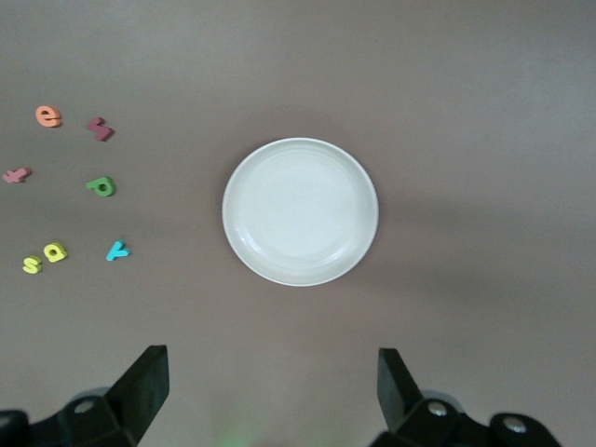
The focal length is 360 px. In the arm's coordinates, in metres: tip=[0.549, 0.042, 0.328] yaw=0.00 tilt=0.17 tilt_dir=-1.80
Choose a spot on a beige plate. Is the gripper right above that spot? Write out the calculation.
Beige plate: at (301, 211)
Spot straight below the gripper: (299, 200)
Offset right in the picture ~ 0.003 m
Offset up in the picture ~ -0.015 m
Picture right, in the arm's axes = (cos(yaw), sin(yaw)) = (cos(0.00), sin(0.00)) = (1.000, 0.000)
Picture up, in the arm's axes = (-sin(yaw), cos(yaw)) = (0.000, 1.000)
Move = offset right * picture right + offset up * picture up = 0.003 * (1.000, 0.000) + (-0.015) * (0.000, 1.000) = (0.003, -0.015) m
New position = tip + move = (0.549, 0.042) + (0.003, -0.015) = (0.552, 0.027) m
Length of the move = sqrt(0.003**2 + (-0.015)**2) = 0.015 m
Lined up (within 0.02 m)? 0.015 < 0.02, so yes
